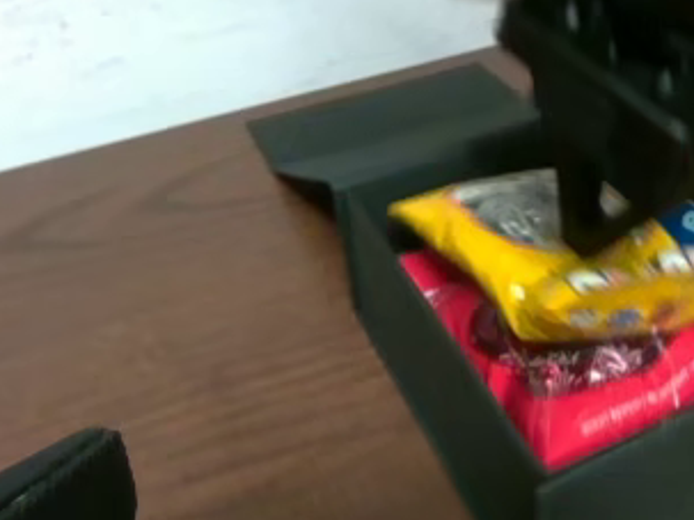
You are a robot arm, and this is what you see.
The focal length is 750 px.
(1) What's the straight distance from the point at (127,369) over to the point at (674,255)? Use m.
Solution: 0.266
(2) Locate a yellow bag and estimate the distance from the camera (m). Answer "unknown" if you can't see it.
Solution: (587,287), 0.259 metres
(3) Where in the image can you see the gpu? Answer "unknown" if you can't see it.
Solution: unknown
